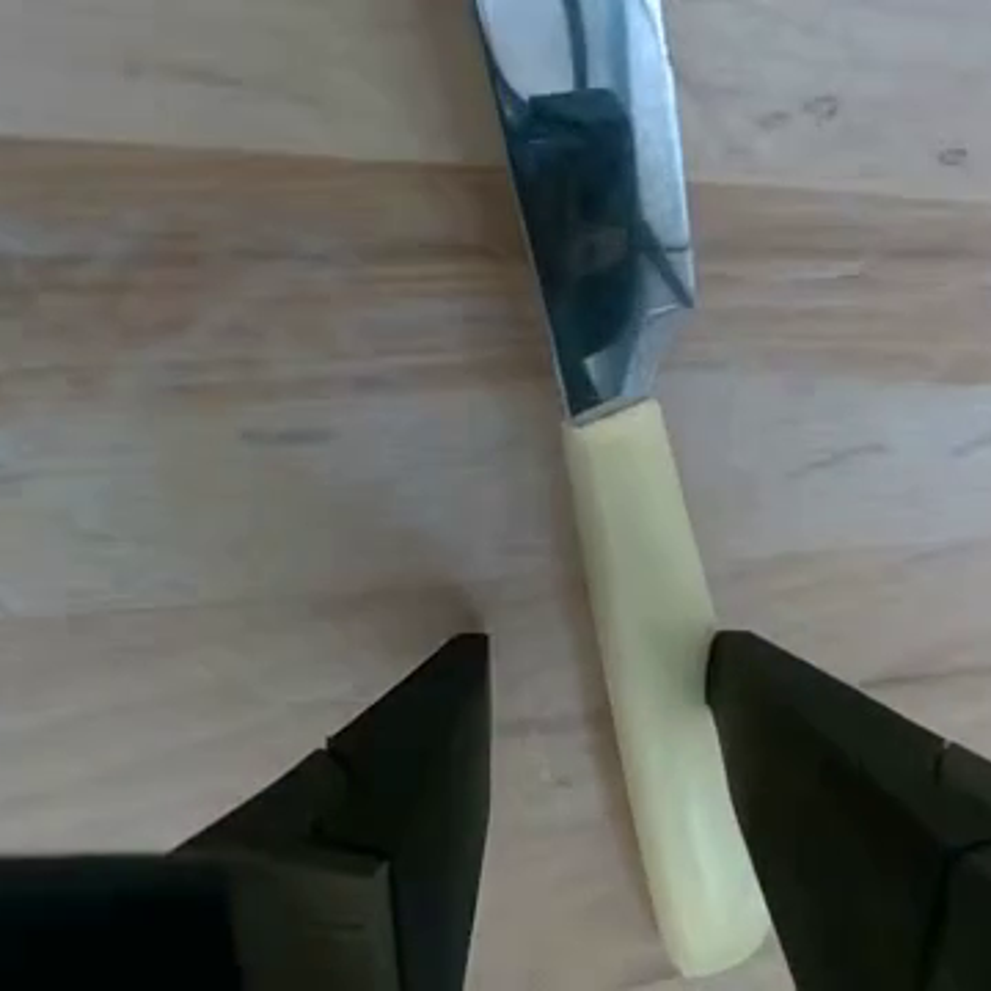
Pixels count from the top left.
[INFO] the cream knife at column 659, row 689 sideways distance from gripper (cm): right: 0.5
